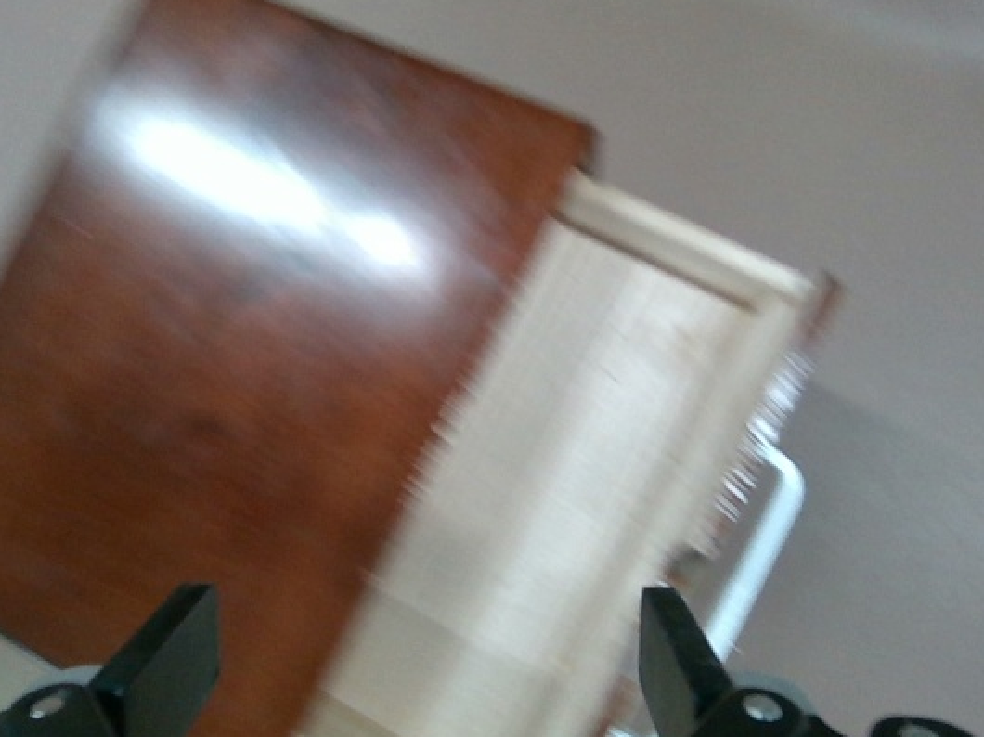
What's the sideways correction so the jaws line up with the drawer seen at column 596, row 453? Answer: 3.1 in right
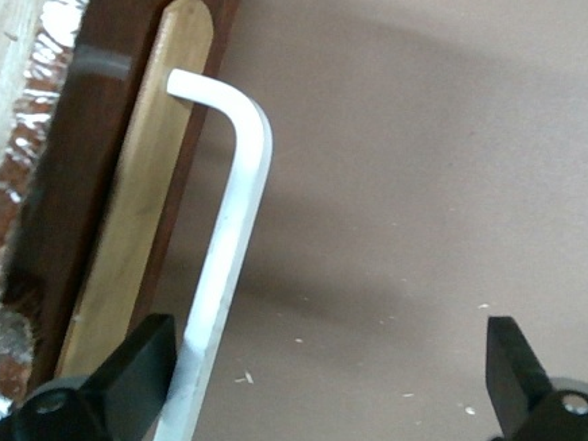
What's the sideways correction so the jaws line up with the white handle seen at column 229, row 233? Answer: 1.0 in left
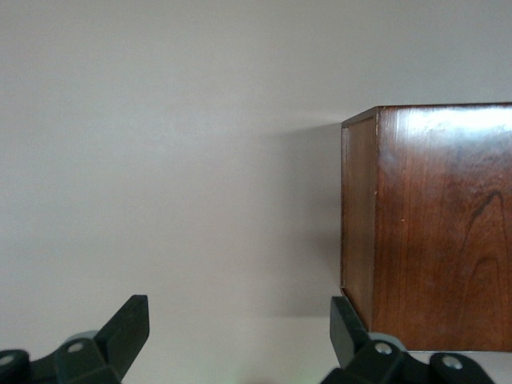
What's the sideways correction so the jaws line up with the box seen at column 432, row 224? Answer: 9.6 in right
